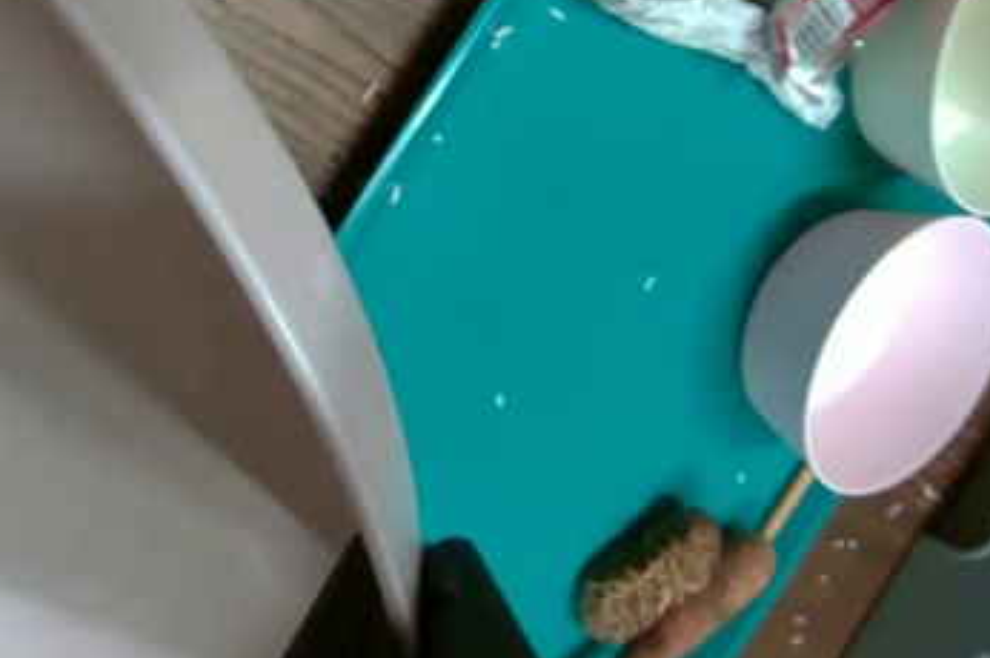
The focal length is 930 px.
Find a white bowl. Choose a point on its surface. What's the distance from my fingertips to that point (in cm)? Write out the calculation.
Where the fingertips would meet: pixel (402, 575), depth ≈ 9.5 cm
White bowl: pixel (897, 396), depth ≈ 39.4 cm
Ahead = object depth − fingertip depth = 39.4 − 9.5 = 29.9 cm
Right of the fingertips ≈ 20.7 cm
Down from the fingertips ≈ 3.0 cm
Total distance = √(ahead² + right² + down²) = √(29.9² + 20.7² + 3.0²) = 36.5 cm
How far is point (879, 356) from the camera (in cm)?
39.2
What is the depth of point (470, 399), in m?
0.329
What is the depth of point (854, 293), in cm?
33.6
